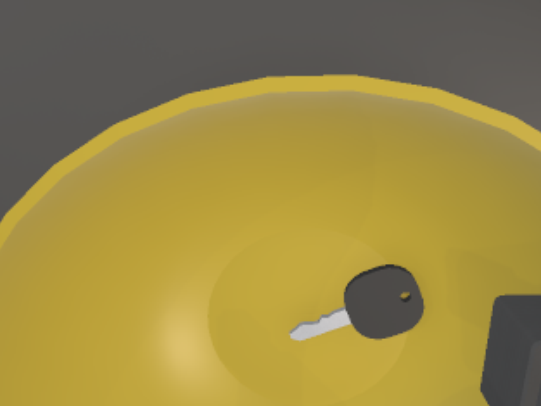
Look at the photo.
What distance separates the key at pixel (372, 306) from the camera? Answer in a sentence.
The scene depth at the key at pixel (372, 306) is 20.3 cm.
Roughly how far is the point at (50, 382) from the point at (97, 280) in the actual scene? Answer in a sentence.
The distance from the point at (50, 382) to the point at (97, 280) is 3.7 cm.
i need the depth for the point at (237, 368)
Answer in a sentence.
The distance between the camera and the point at (237, 368) comes out to 22.0 cm.
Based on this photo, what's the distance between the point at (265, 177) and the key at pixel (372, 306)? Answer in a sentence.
As the crow flies, the point at (265, 177) to the key at pixel (372, 306) is 6.4 cm.
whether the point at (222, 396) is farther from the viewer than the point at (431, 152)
yes
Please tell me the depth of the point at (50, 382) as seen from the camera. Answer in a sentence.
Seen from the camera, the point at (50, 382) lies at a depth of 17.7 cm.
